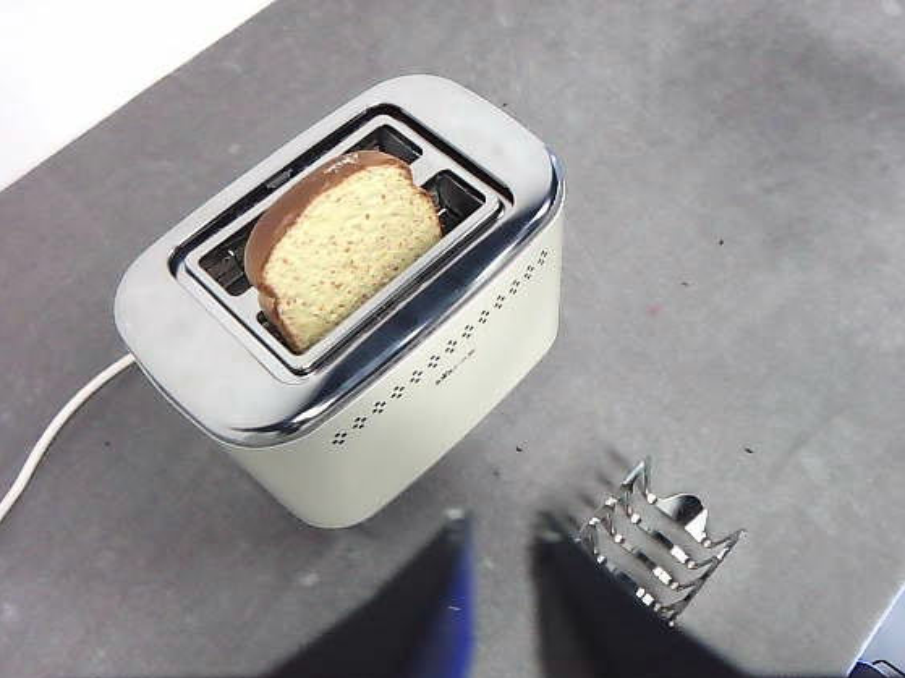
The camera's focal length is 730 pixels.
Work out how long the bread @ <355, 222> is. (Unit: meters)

Probably 0.101 m.

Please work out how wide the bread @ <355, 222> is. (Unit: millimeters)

Approximately 70 mm.

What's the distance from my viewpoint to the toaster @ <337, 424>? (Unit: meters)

I'd say 0.382 m.

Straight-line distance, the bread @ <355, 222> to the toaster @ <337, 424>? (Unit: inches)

Roughly 4.1 in.

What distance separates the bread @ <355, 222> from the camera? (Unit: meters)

0.377 m from the camera.

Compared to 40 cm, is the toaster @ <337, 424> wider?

no

